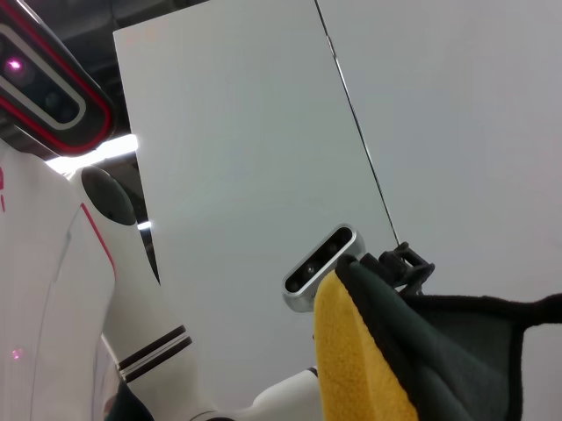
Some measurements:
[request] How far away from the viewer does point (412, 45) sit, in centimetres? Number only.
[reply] 93.4
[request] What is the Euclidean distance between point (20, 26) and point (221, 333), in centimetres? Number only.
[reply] 63.2
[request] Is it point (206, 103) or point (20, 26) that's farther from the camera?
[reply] point (206, 103)
